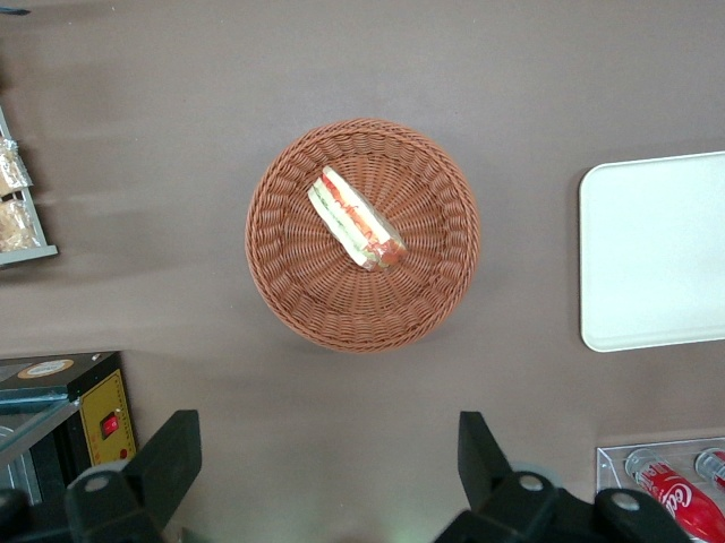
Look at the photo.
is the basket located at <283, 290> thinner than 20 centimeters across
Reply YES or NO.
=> NO
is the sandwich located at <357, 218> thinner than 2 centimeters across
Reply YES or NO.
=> NO
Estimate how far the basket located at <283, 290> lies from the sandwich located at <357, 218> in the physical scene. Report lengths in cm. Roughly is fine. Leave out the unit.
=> 16
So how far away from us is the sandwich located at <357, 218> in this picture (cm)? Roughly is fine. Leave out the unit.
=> 49
